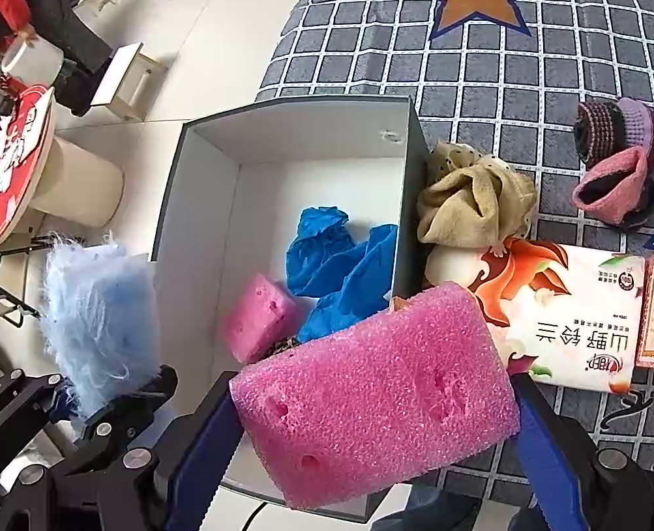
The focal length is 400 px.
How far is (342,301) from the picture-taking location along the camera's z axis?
0.871 feet

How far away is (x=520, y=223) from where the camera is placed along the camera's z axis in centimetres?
23.1

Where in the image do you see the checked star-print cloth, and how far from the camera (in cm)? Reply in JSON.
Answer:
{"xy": [599, 40], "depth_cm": 28.4}

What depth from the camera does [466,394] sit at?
0.306 ft

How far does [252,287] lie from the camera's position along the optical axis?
34.3 centimetres

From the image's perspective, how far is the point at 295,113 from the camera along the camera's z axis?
11.89 inches

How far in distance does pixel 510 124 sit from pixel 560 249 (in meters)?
0.144

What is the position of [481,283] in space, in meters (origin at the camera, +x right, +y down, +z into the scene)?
(0.096, 0.011, 0.239)

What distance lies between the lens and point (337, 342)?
0.102 m

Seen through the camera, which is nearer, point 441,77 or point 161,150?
point 441,77

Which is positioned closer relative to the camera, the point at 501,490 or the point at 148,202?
the point at 501,490

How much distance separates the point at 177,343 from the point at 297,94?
277 mm

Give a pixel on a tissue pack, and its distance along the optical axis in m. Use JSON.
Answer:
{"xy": [566, 320], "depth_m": 0.212}

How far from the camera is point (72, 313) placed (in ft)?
0.420

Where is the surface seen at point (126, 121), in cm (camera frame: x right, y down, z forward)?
(-86.6, -60.4, 148.6)

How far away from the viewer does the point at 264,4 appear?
1290 mm

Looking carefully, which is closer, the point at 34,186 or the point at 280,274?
the point at 280,274

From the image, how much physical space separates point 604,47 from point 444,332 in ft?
1.246

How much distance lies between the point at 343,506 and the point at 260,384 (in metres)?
0.173
